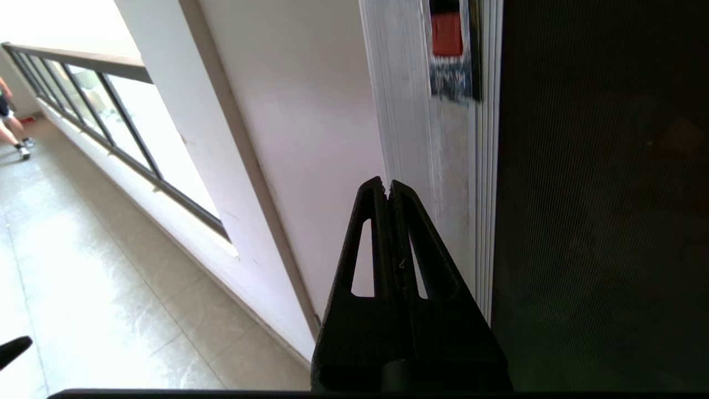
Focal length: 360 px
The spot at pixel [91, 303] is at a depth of 2.15 m.
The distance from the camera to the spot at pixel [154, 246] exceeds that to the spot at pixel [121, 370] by 0.79 m.
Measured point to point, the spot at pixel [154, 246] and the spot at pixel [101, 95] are 1.03 m apart.
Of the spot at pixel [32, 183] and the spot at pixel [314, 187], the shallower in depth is the spot at pixel [314, 187].
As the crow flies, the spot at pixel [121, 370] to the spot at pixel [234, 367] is 0.59 m.
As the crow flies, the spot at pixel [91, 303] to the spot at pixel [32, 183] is 2.72 m.
